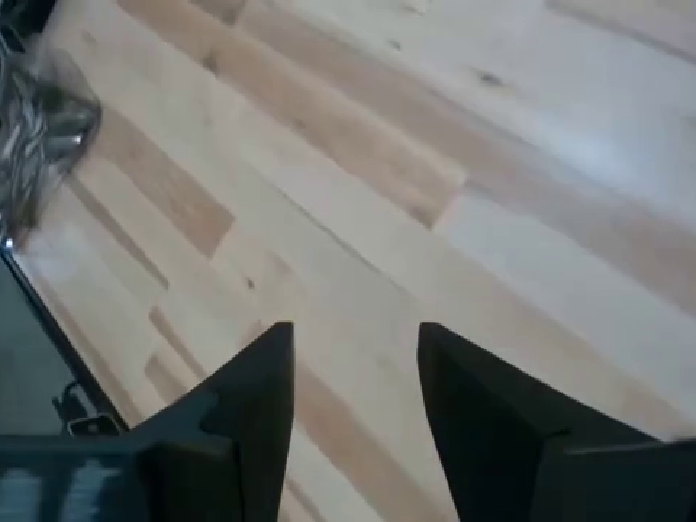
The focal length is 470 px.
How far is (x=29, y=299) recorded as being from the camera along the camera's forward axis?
52.7 centimetres

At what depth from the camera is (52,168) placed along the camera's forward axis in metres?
0.519

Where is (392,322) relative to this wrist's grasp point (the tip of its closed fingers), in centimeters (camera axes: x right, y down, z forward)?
(2.7, 2.4, 22.0)

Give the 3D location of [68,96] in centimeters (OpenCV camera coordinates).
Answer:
(-32.1, -18.9, 51.4)

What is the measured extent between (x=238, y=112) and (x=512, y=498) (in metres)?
0.396

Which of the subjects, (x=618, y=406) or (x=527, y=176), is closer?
(x=618, y=406)

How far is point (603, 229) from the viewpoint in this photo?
0.279 metres

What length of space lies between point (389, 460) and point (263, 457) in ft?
0.907

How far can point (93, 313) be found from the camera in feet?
1.549

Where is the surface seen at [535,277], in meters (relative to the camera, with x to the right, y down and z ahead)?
(0.113, 0.010, 0.293)

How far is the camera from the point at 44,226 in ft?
1.721

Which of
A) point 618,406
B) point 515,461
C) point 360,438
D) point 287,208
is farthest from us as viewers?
point 287,208

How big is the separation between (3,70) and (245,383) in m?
0.676

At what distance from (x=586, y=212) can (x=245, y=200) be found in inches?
9.98

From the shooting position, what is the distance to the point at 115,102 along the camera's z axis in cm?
48.4

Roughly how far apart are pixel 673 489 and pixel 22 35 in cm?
72.4

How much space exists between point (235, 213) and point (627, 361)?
299mm

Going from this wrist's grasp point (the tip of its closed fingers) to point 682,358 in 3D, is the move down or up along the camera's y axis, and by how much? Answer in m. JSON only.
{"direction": "down", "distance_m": 0.032}

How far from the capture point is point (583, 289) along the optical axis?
281 millimetres

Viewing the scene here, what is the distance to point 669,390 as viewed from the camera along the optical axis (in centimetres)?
26.0

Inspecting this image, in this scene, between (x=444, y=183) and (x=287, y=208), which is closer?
(x=444, y=183)

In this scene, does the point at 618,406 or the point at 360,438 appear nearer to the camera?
the point at 618,406

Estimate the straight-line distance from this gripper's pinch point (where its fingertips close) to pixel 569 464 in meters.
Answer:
0.059

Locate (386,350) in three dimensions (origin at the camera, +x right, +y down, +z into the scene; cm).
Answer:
(2.6, 6.2, 33.0)

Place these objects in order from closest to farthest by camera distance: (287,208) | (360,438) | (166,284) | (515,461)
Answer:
1. (515,461)
2. (360,438)
3. (287,208)
4. (166,284)

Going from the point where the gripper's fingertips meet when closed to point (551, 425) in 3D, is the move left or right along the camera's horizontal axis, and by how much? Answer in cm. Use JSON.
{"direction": "right", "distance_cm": 2.4}

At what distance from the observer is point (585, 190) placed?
0.285 metres
